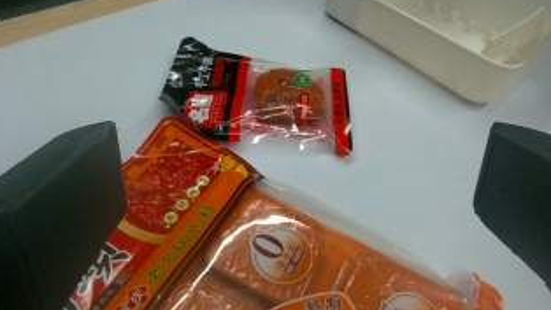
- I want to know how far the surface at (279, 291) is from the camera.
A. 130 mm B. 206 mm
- B.
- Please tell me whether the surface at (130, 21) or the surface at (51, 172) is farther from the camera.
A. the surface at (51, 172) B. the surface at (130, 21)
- B.
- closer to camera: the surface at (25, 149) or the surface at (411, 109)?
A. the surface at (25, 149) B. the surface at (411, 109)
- A.
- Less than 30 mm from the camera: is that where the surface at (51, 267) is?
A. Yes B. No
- B.
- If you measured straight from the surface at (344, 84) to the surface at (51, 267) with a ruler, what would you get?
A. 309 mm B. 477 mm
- A.
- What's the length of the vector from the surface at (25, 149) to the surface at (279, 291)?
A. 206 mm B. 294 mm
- A.
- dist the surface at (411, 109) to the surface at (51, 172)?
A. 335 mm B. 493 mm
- A.
